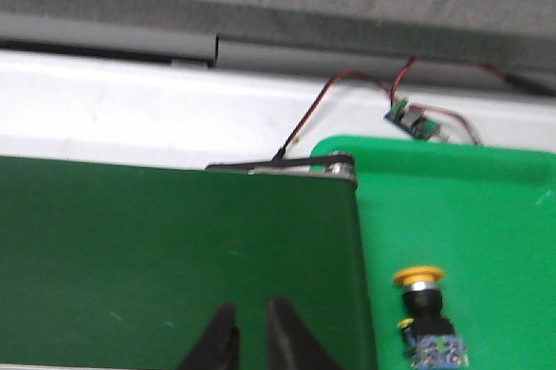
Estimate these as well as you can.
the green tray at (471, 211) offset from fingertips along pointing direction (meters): 0.30
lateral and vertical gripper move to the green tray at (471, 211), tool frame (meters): 0.20 to the right; 0.08 down
